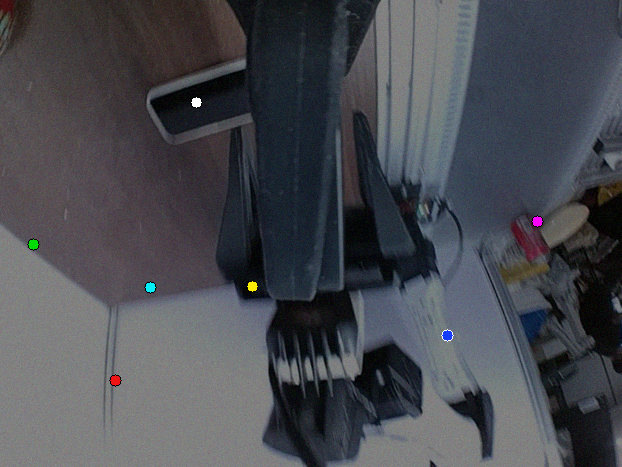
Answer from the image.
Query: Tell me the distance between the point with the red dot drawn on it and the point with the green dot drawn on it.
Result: 42.7 cm.
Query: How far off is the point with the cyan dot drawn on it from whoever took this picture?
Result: 70.6 cm.
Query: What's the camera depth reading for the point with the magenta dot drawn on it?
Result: 71.7 cm.
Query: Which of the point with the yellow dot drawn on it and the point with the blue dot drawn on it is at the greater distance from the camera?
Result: The point with the blue dot drawn on it.
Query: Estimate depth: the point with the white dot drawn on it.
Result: 34.7 cm.
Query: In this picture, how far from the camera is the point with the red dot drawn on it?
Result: 72.0 cm.
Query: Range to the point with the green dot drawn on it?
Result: 50.9 cm.
